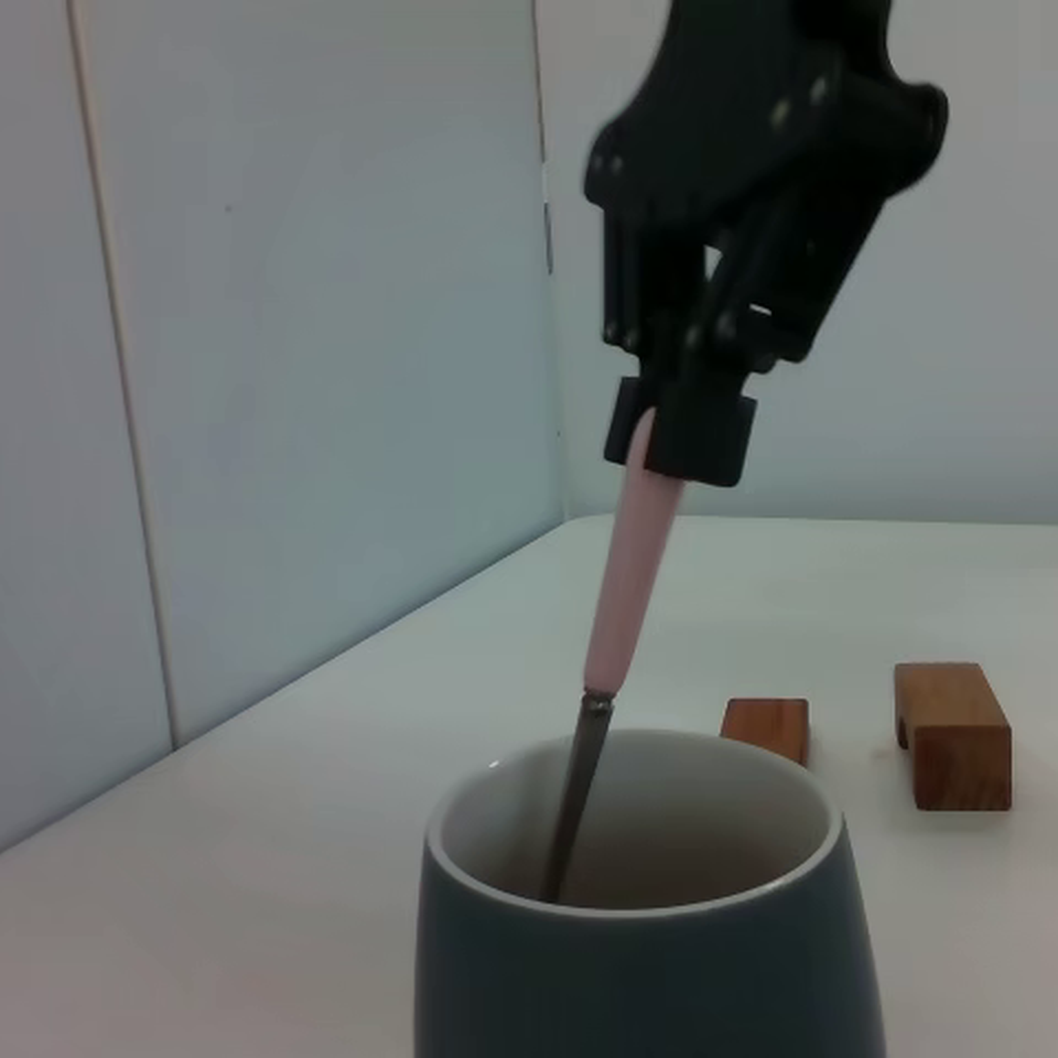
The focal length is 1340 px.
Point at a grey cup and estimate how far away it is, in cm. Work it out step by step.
Location: (708, 926)
Opposite edges: (422, 893), (858, 893)
Span in the image = 858 - 422 = 436 px
Actual span ≈ 7.9 cm
Depth = focal length * actual span / span in the image = 1340 * 7.9 / 436 = 24.3 cm
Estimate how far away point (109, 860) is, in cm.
46.0
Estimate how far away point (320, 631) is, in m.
0.644
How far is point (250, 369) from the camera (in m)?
0.592
